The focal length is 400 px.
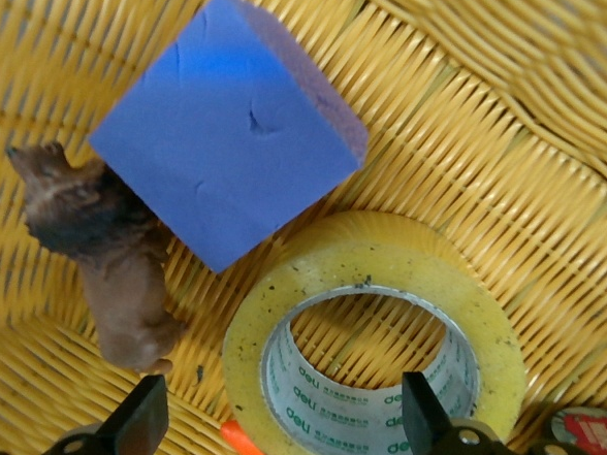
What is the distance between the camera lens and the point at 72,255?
129 millimetres

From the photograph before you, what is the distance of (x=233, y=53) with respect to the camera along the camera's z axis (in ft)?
0.331

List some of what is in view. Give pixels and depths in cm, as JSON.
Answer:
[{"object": "tape", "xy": [372, 340], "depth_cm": 19.4}]

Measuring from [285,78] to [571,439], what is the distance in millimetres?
190

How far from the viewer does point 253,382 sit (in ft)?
0.505

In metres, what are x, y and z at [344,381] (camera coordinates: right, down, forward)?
(0.021, 0.079, 0.202)

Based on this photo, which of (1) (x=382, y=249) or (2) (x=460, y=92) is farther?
(2) (x=460, y=92)

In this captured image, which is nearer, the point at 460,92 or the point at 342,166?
the point at 342,166

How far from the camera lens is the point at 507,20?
121 mm

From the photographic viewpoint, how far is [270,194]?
11.1 centimetres

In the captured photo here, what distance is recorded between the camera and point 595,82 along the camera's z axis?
0.121 metres

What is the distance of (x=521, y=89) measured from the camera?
14.3 cm

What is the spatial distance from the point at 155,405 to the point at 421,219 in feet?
0.420

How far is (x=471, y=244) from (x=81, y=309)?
196mm

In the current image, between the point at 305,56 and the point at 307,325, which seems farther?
the point at 307,325

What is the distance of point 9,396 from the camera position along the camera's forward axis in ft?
0.605

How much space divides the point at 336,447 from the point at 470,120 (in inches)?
5.78

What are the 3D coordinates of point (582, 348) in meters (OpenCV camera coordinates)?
(0.129, 0.056, 0.179)
